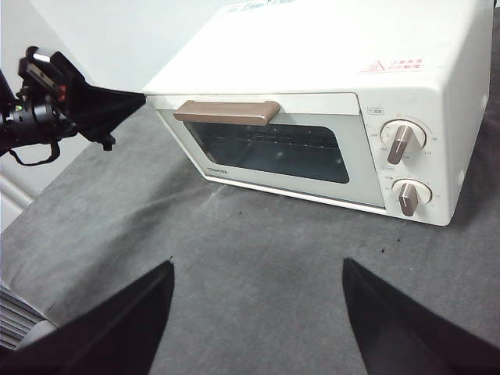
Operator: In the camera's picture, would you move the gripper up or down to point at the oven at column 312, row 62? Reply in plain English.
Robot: I'd say up.
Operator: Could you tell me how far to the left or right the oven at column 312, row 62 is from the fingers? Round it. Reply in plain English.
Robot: For the oven at column 312, row 62: 2 inches to the right.
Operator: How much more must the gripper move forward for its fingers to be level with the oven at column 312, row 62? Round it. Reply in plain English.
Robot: 10 inches or so.
